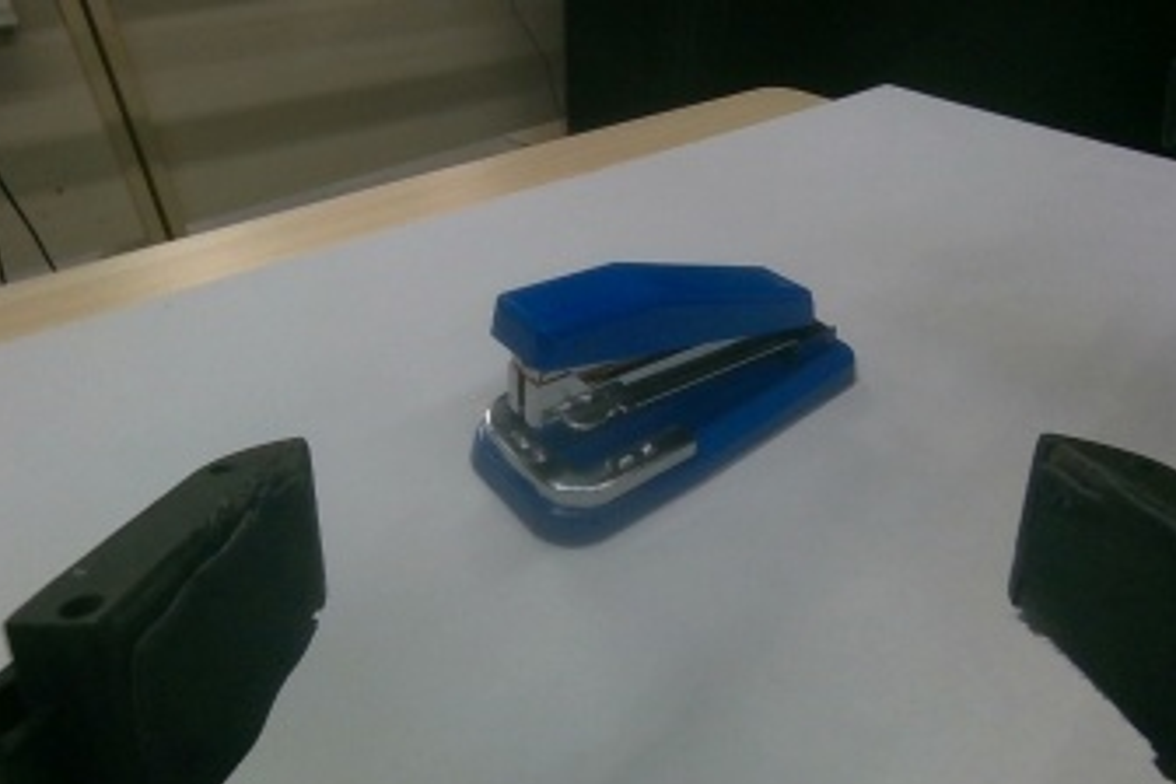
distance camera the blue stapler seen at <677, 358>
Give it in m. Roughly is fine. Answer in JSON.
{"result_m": 0.23}
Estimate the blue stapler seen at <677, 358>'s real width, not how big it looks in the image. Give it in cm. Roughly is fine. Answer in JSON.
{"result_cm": 7}
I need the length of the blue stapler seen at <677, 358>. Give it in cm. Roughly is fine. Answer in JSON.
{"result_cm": 12}
